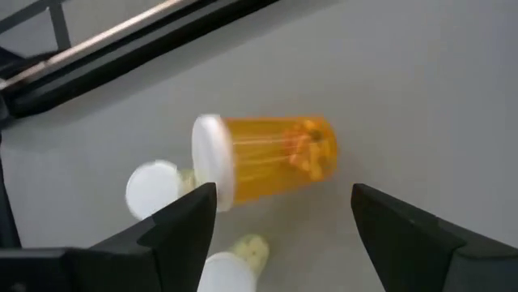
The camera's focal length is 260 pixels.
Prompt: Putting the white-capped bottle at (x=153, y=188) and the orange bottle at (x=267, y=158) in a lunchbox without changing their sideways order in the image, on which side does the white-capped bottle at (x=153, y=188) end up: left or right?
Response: left

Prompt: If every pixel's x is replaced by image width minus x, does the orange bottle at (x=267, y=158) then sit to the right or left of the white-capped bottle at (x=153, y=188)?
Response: left

